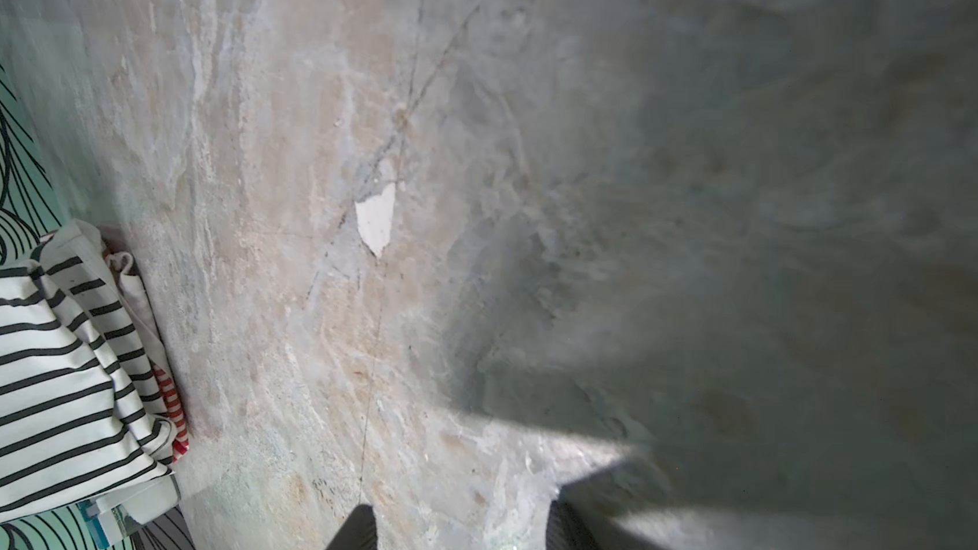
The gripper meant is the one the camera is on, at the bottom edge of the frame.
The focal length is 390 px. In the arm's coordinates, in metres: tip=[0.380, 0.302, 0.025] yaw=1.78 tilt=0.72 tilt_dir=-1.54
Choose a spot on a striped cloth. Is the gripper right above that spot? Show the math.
Striped cloth: at (25, 425)
Where the gripper would land: (494, 483)
Gap right in the picture: about -0.336 m
Gap up in the picture: about -0.090 m, ignoring height (the point only appears above the landing spot because of the viewpoint)
Picture right, in the arm's axes = (cos(yaw), sin(yaw)) = (cos(1.78), sin(1.78)) = (-0.208, 0.978)
Picture up, in the arm's axes = (-sin(yaw), cos(yaw)) = (-0.978, -0.208)
Move = gap right * picture right + gap up * picture up = -0.336 * (-0.208, 0.978) + (-0.090) * (-0.978, -0.208) = (0.158, -0.310) m
Goal = tip + move = (0.380, 0.302) + (0.158, -0.310) = (0.538, -0.008) m
Distance to move = sqrt(0.158^2 + (-0.310)^2) = 0.348 m
Lined up (within 0.02 m)? 0.348 >= 0.02, so no
